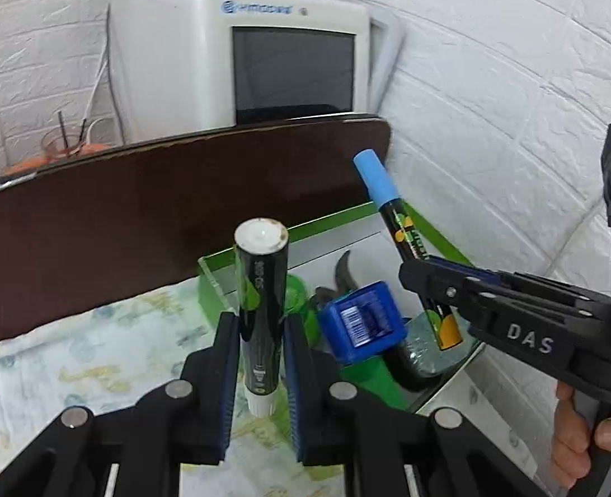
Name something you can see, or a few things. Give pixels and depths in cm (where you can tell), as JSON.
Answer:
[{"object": "blue box", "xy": [362, 323], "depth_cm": 26.3}, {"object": "blue-capped marker", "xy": [399, 241]}, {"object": "dark brown board", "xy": [97, 219], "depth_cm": 21.6}, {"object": "wall", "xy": [516, 96], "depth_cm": 27.4}, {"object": "green-rimmed tray", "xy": [320, 222], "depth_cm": 36.5}]

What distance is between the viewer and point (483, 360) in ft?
1.301

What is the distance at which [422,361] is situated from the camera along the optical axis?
0.922 feet

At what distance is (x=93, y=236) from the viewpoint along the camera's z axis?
8.77 inches

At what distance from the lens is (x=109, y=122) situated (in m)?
0.629

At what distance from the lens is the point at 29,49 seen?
1.347 feet

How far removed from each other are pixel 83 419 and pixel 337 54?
1.249 ft

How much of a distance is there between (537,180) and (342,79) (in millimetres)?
239

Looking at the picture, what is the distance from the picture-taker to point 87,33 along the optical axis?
0.478 meters

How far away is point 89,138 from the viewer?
62.0 centimetres

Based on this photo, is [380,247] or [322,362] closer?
[322,362]

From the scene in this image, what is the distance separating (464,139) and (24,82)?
30.28 inches

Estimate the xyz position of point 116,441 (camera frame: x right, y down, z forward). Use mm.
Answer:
(-41, 44, 59)

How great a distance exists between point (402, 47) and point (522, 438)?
53.6cm

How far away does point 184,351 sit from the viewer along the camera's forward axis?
0.291 m

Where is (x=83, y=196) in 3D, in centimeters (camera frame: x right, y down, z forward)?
(-15.2, -3.5, 19.8)

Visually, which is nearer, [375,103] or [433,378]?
[433,378]

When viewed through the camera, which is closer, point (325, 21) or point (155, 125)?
point (325, 21)
